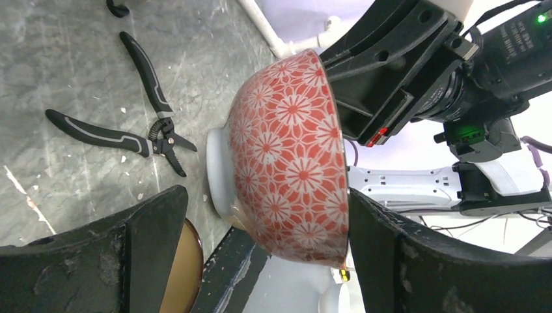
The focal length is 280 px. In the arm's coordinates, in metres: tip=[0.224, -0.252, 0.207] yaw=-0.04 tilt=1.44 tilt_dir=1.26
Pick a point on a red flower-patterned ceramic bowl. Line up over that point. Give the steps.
Red flower-patterned ceramic bowl: pixel (276, 172)
Going straight down, the gripper lands at: (56, 216)
Error right in the picture ≈ -0.038 m (as if seen from straight overhead; perspective puts the point's pixel right of the landing spot)
Error up in the picture ≈ -0.006 m (as if seen from straight overhead; perspective puts the point's pixel above the landing spot)
Picture right, in the arm's axes = (cos(yaw), sin(yaw)) = (cos(-0.04), sin(-0.04)) = (0.999, -0.040)
Picture up, in the arm's axes = (-sin(yaw), cos(yaw)) = (0.040, 0.999)
Move = error right · picture right + error up · picture up = -0.038 · (0.999, -0.040) + (-0.006) · (0.040, 0.999) = (-0.038, -0.004) m
Target = tip + move = (0.224, -0.252) + (-0.038, -0.004) = (0.186, -0.256) m
Distance to move = √((-0.038)² + (-0.004)²) = 0.038 m
Lined up before moving (within 0.02 m)? 0.038 ≥ 0.02, so no
